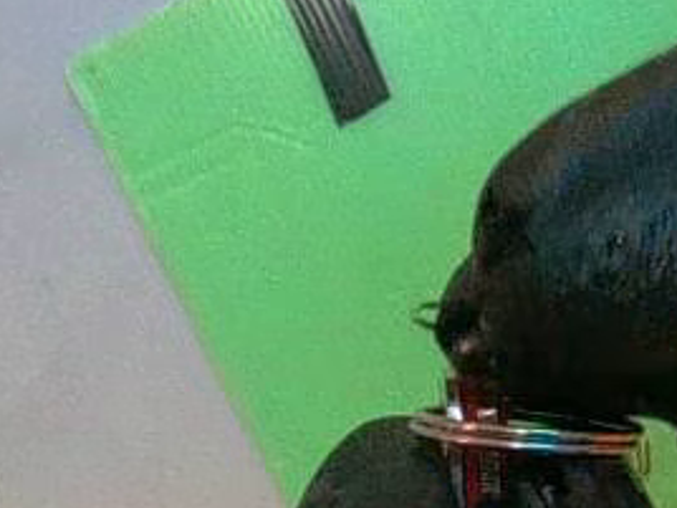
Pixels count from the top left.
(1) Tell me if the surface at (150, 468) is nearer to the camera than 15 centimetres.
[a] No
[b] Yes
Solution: a
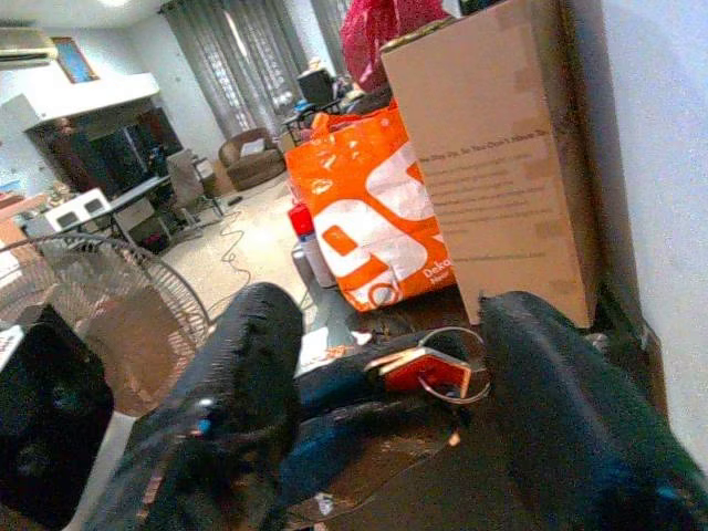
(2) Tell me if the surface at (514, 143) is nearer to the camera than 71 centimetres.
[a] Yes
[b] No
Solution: a
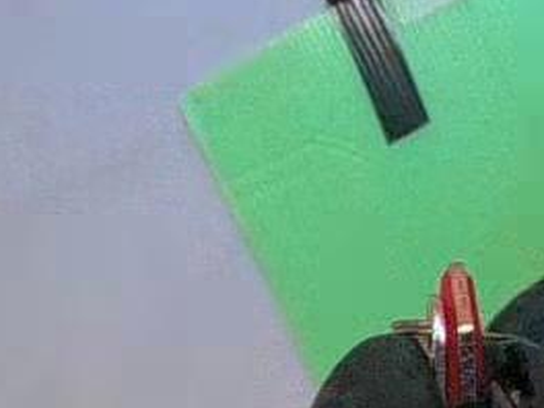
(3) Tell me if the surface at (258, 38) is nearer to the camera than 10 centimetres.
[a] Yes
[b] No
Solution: b
